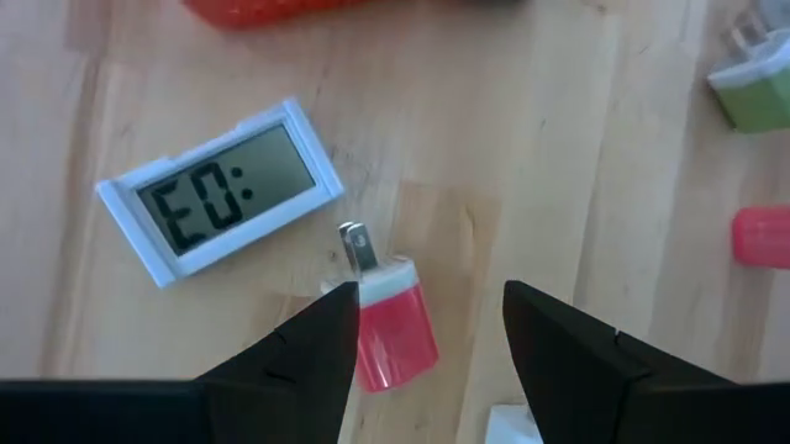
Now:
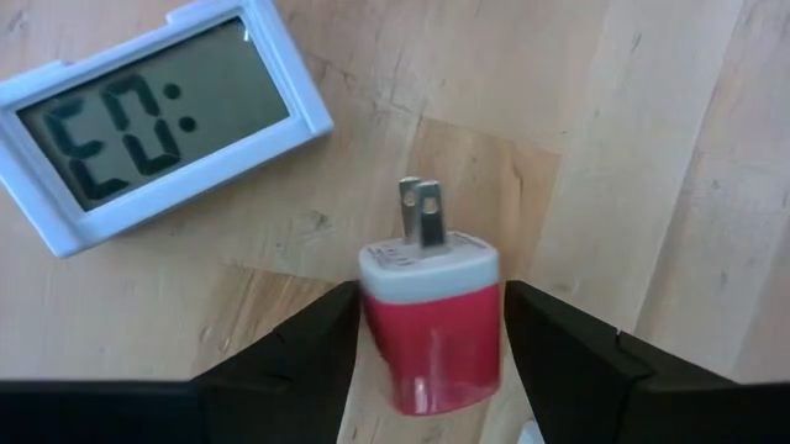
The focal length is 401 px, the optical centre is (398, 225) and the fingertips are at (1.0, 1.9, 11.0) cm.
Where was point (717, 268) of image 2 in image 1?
[620, 281]
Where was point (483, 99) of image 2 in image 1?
[442, 165]
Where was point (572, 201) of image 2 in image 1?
[511, 234]
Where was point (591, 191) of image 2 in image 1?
[524, 226]
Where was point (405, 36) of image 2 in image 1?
[387, 127]
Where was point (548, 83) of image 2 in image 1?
[485, 151]
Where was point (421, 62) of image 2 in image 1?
[398, 142]
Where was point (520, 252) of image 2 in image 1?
[476, 274]
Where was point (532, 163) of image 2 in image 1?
[480, 207]
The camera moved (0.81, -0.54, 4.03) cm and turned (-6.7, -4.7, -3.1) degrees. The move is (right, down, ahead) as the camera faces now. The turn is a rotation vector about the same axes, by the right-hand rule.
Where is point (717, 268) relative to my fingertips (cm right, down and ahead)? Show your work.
In image 1: (620, 281)
Lens distortion: small
Corrected for the turn = (620, 281) rotated by (6.7, 4.7, 3.1) degrees = (660, 249)
Disparity in x = 660 - 717 = -57 px
Pixels from centre = 660 - 398 = 262 px
Depth = (focal length × move right - pixels from centre × move ahead) / disparity = (401 × 0.81 - 262 × 4.03) / (-57) = (324.81 - 1055.86) / (-57) = -731.05 / (-57) = 12.8 cm
Right of the camera = (x - centre x) × depth / focal length = (717 - 398) × 12.8 / 401 = 10.2 cm
Down from the camera = (y - centre y) × depth / focal length = (268 - 225) × 12.8 / 401 = 1.4 cm
Offset = (right, down, depth) - fingertips = (10.2, 1.4, 12.8) - (1.0, 1.9, 11.0) = (9.2, -0.5, 1.8) cm
Would the fingertips close on that exact spot? no
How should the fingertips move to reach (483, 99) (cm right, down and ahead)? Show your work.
In image 1: (442, 165)
Lens distortion: small
Corrected for the turn = (442, 165) rotated by (6.7, 4.7, 3.1) degrees = (482, 118)
Disparity in y = 118 - 99 = 19 px
Pixels from centre = 118 - 225 = -107 px
Depth = (focal length × move down - pixels from centre × move ahead) / disparity = (401 × (-0.54) - (-107) × 4.03) / 19 = (-216.54 - (-431.21)) / 19 = 214.67 / 19 = 11.3 cm
Right of the camera = (x - centre x) × depth / focal length = (483 - 398) × 11.3 / 401 = 2.4 cm
Down from the camera = (y - centre y) × depth / focal length = (99 - 225) × 11.3 / 401 = -3.6 cm
Offset = (right, down, depth) - fingertips = (2.4, -3.6, 11.3) - (1.0, 1.9, 11.0) = (1.4, -5.5, 0.3) cm
Would the fingertips close on that exact spot? no
